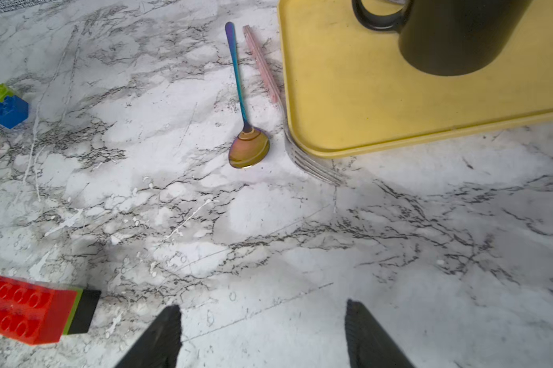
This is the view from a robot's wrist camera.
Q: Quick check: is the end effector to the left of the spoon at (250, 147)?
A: no
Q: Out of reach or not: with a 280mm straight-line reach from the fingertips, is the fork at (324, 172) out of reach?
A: no
